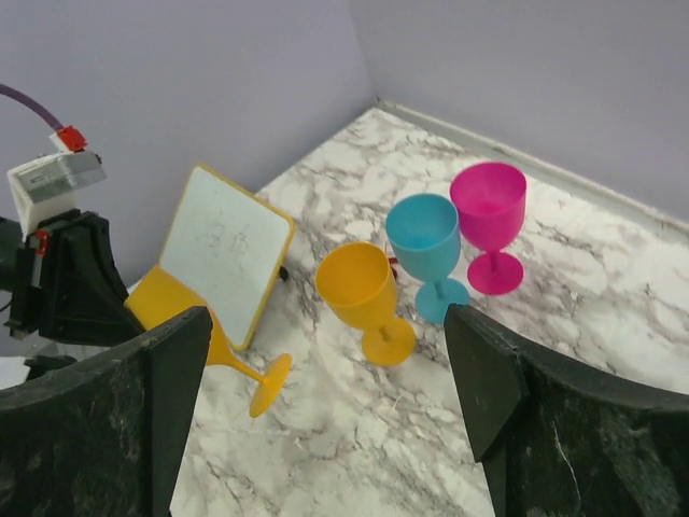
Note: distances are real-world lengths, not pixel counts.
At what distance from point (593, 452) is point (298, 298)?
61.7 cm

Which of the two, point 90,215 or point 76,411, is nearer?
point 76,411

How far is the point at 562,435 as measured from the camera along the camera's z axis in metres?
0.073

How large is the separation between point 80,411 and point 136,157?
777 millimetres

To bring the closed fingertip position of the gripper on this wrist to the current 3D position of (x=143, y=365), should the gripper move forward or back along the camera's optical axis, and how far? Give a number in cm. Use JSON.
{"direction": "back", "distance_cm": 5.1}

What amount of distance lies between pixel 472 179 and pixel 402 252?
133mm

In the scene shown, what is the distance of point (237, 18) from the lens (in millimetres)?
731

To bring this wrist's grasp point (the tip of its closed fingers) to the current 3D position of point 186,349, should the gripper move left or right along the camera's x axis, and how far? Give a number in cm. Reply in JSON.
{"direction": "left", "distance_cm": 4.0}

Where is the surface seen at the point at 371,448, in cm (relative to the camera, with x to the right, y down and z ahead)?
(3.0, 22.1, 49.6)

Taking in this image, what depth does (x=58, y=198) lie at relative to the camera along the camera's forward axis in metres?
0.314

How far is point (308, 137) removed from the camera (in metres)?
0.935

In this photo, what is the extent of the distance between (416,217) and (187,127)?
0.498 m

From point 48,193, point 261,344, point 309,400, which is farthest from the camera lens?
point 261,344

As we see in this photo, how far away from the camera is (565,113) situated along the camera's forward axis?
60.1 centimetres

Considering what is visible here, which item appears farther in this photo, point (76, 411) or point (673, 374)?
point (673, 374)

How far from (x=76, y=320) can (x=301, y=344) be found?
0.318m

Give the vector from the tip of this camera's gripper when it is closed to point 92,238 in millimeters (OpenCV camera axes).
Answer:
(-203, -36, 197)

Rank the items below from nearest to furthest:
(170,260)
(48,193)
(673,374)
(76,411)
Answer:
1. (76,411)
2. (48,193)
3. (673,374)
4. (170,260)

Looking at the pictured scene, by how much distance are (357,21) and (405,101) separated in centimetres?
18.5

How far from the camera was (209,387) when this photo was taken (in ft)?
2.024

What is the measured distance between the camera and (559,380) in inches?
3.14

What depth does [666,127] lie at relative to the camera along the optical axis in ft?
1.633

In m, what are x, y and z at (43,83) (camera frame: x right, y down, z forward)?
(-0.449, -0.262, 0.621)

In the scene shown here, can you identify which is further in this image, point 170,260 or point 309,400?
point 170,260

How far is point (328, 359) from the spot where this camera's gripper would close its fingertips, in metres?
0.454

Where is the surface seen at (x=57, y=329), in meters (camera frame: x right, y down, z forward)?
(-0.237, 0.056, 0.344)

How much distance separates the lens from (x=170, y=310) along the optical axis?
1.245 ft
